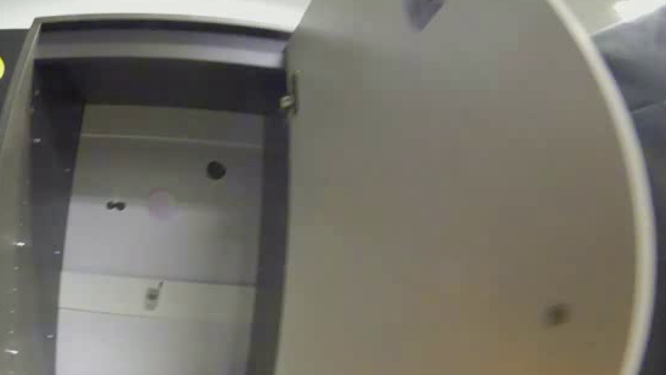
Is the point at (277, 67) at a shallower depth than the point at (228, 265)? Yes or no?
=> yes
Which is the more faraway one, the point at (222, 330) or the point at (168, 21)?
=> point at (222, 330)
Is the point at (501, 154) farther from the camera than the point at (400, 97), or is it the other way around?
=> point at (400, 97)
